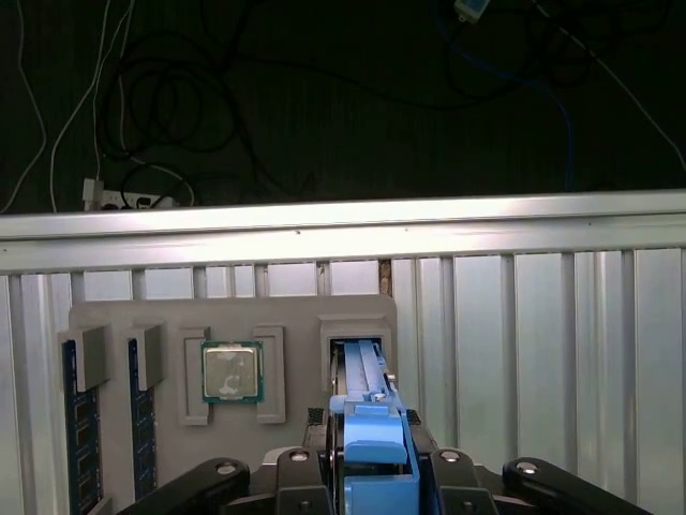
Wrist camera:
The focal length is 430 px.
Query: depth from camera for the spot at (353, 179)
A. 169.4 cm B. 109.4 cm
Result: B
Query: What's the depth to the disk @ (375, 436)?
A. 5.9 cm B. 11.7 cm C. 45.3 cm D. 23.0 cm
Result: B
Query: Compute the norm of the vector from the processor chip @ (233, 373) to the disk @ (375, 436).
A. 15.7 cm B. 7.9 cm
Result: A
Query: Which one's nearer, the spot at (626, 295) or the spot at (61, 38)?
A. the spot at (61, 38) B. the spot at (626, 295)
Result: B
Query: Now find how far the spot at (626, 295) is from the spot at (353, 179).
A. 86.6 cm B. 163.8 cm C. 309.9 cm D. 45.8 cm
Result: A
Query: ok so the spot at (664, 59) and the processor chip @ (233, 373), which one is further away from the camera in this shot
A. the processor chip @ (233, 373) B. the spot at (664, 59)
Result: B
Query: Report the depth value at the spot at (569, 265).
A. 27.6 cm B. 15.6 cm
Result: A
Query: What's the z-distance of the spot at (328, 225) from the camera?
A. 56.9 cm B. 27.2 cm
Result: B
